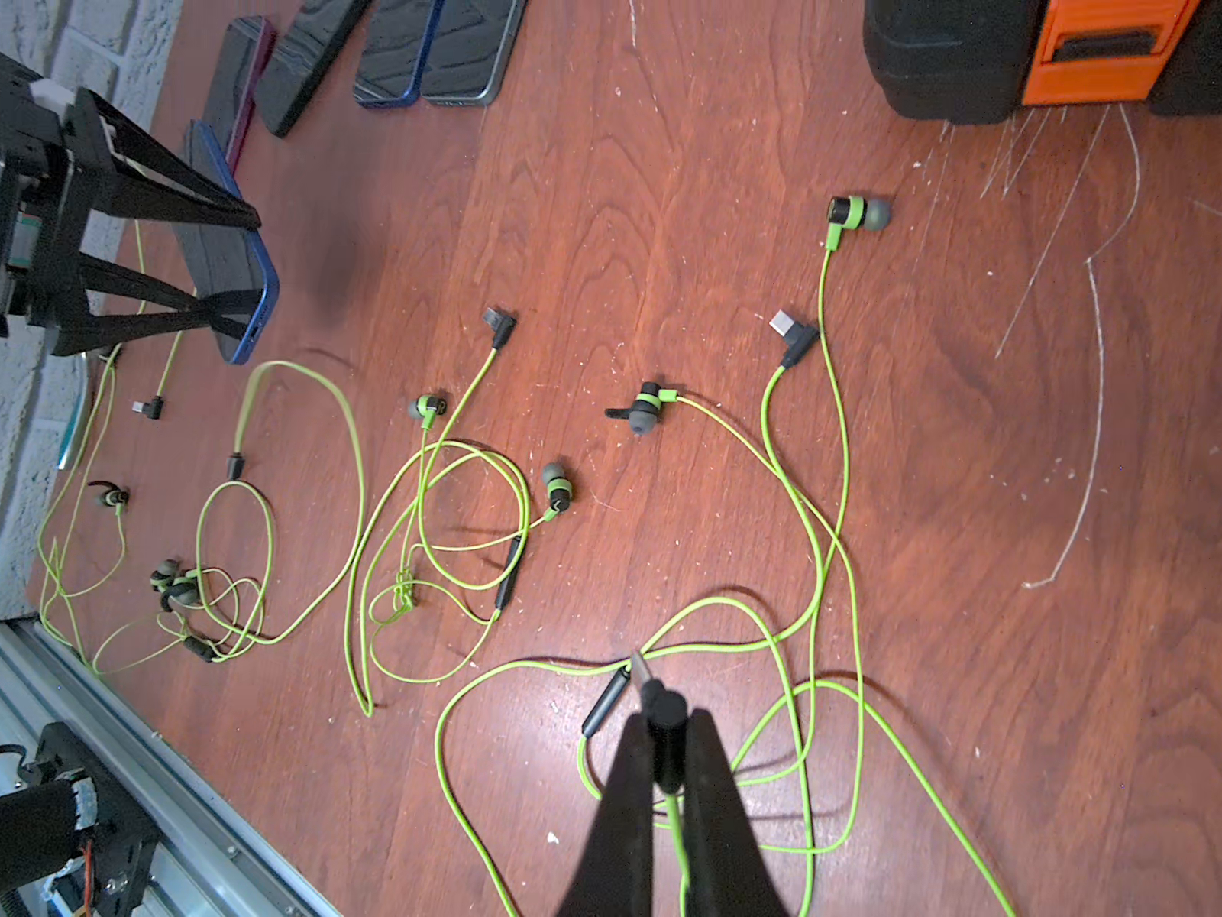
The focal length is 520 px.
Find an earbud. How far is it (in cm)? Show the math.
Location: (852, 212)
Edge pixels: (829, 223), (887, 223)
Size in the image = 887 - 829 = 58 px
Actual size ~ 2.3 cm
Depth = focal length * actual size / size in the image = 520 * 2.3 / 58 = 20.6 cm
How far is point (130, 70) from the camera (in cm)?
56.8
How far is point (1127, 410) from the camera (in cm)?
17.4
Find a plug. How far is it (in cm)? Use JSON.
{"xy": [796, 332], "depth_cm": 21.8}
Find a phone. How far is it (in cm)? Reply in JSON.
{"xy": [476, 30], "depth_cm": 33.4}
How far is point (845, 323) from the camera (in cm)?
21.6
